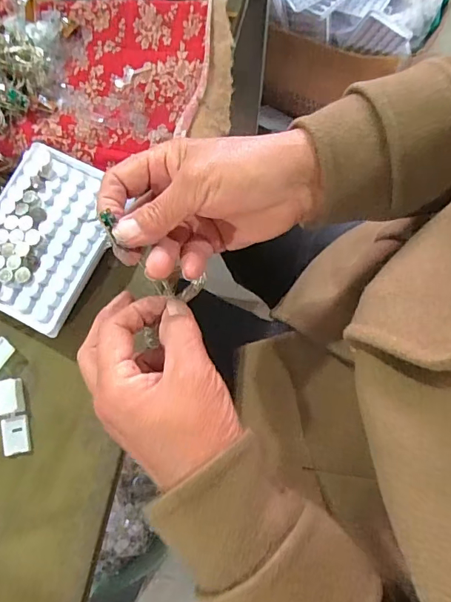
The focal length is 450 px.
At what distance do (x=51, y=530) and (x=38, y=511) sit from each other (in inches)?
0.64

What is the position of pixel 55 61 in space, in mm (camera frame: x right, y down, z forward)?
(-147, -207, 376)

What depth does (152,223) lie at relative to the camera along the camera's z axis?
0.254 meters

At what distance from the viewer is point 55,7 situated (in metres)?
0.380

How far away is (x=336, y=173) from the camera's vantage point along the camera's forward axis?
26.3 cm

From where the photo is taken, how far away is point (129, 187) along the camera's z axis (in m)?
0.269

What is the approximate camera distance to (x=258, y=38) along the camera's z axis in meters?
0.706

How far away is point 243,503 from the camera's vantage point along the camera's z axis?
214 millimetres

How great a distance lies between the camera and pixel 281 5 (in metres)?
0.841

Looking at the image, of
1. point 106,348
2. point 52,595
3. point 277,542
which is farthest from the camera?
point 52,595

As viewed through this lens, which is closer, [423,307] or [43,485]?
[423,307]

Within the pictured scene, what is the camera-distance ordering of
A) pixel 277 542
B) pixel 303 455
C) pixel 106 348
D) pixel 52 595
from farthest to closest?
1. pixel 303 455
2. pixel 52 595
3. pixel 106 348
4. pixel 277 542

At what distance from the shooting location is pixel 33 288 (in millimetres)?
329

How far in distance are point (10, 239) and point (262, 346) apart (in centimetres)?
23.3

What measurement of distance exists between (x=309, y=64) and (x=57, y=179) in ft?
2.370

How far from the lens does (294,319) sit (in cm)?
40.3

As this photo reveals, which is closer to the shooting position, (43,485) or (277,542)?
(277,542)

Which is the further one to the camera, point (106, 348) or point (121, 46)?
point (121, 46)

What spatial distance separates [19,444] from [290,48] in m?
0.857

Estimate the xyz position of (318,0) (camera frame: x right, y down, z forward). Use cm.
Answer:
(17.6, -56.9, 82.9)

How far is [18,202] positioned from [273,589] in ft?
0.999

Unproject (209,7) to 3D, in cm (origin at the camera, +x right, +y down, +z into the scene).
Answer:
(-1.4, -25.1, 37.2)

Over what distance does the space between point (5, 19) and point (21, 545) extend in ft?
1.394
